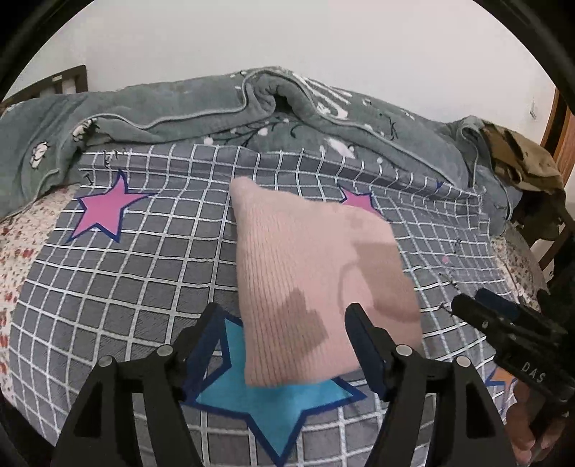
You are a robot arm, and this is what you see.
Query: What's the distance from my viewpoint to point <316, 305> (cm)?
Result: around 18.2cm
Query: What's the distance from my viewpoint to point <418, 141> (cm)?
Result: around 45.2cm
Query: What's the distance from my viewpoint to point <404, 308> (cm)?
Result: around 19.7cm
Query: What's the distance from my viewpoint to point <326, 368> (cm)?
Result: around 15.3cm
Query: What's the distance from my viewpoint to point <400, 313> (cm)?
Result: around 19.3cm
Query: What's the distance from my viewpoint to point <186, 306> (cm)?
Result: around 21.8cm
